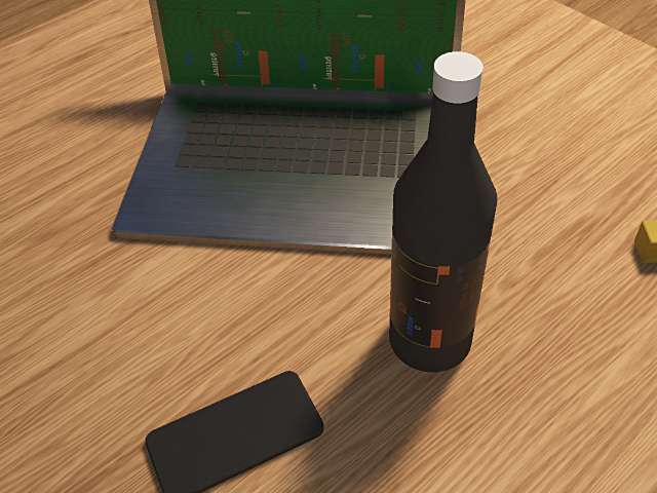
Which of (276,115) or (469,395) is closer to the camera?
(469,395)

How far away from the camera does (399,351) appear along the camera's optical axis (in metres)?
0.678

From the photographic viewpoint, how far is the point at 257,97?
92.2cm

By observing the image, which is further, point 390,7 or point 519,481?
point 390,7

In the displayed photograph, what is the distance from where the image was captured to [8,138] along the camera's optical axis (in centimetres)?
91.1

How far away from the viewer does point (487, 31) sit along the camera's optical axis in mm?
1009

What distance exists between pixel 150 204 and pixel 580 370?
461mm

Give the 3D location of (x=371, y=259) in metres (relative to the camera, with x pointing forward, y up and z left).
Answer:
(0.765, -0.013, -0.043)

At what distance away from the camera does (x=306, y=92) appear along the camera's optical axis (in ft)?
3.013

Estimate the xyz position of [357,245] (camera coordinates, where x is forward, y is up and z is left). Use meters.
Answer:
(0.762, 0.001, -0.029)

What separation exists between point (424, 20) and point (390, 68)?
0.070 metres

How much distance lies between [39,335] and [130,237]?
0.135 m

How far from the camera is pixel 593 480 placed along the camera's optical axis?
0.607 m

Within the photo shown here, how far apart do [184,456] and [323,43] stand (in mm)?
488

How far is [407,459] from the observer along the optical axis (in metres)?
0.625

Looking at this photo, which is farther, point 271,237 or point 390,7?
point 390,7

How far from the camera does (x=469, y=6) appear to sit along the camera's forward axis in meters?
1.048
